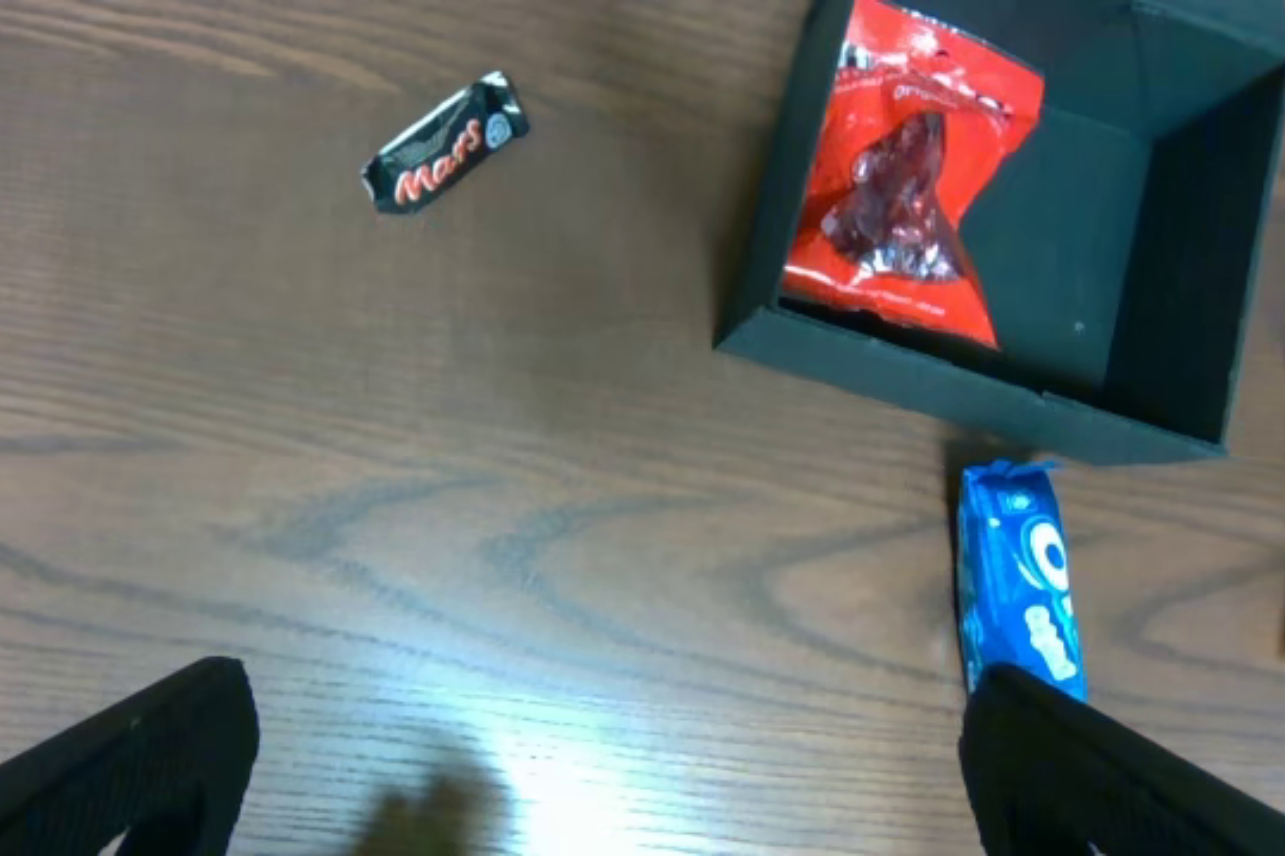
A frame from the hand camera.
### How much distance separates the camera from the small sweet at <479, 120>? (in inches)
It's about 13.8 in away.

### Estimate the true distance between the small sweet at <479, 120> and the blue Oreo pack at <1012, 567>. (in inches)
12.2 in or so.

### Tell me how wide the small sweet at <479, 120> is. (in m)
0.032 m or so.

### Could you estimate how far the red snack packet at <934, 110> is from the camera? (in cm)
Somewhere near 34.2 cm.

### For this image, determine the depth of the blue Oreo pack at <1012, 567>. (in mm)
Around 336 mm.

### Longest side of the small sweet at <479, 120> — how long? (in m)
Looks like 0.083 m.

